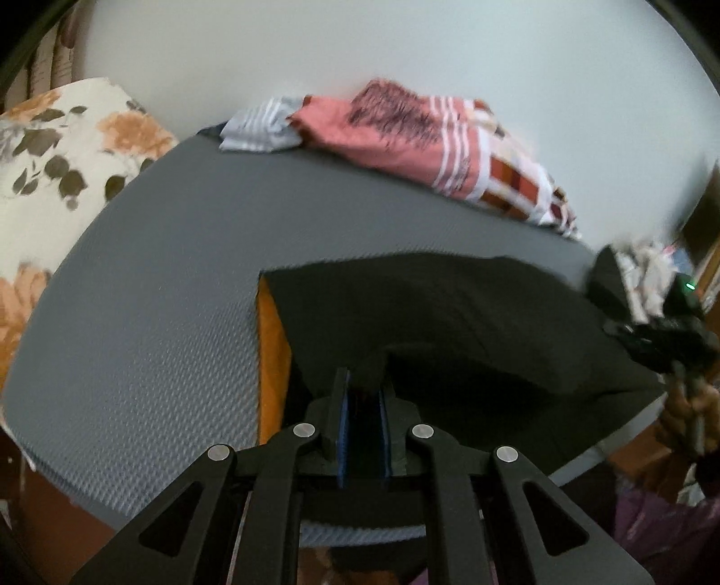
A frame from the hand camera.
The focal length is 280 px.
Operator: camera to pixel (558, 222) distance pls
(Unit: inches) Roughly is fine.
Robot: Around 22 in.
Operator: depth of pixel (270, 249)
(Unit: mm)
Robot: Around 260 mm.
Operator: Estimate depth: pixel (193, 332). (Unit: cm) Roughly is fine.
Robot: 18 cm.
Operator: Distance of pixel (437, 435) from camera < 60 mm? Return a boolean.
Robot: False
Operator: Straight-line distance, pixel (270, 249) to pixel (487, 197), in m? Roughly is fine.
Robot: Straight line: 0.41 m.
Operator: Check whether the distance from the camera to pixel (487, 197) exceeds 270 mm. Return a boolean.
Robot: True
